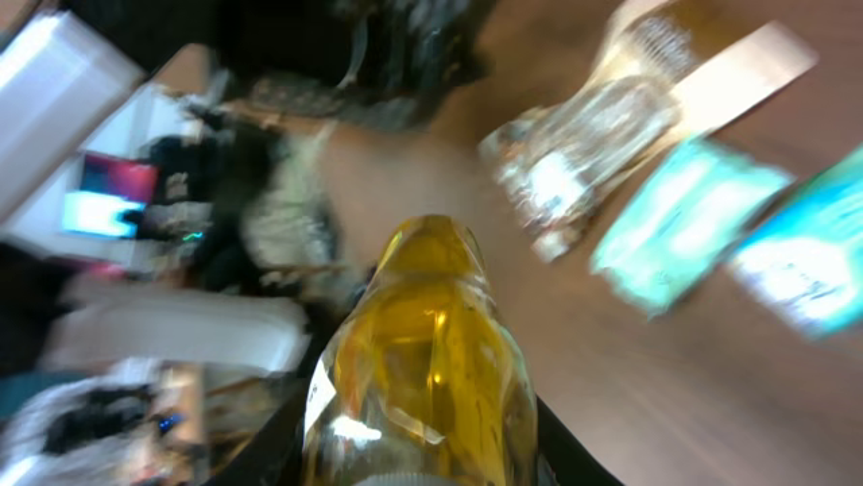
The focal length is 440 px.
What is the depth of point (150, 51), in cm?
26.9
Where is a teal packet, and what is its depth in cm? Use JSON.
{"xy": [708, 189], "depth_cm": 29.0}
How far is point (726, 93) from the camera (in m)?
0.308
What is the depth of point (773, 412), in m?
0.268
